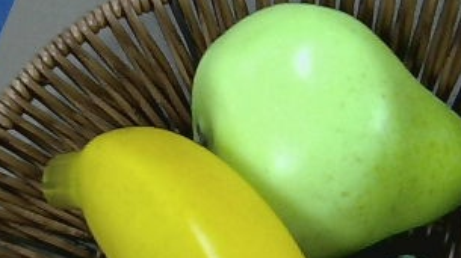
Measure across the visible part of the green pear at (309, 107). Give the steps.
Actual size ≈ 8.0 cm
Opposite edges: (233, 26), (420, 225)
Size in the image = sqrt((420 - 233)^2 + (225 - 26)^2) = 273 px
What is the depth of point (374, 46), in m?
0.190
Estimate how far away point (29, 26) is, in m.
0.280
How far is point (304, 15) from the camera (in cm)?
19.3
